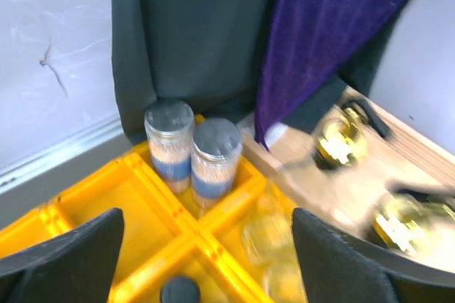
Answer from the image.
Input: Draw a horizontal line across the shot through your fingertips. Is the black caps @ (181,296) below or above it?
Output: The black caps @ (181,296) appears below the fingertips in the shot.
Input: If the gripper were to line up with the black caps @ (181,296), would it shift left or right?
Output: Easy: left.
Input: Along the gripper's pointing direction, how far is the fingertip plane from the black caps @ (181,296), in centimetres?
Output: Roughly 1.4 cm.
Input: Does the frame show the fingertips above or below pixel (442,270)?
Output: In the frame, the fingertips are above pixel (442,270).
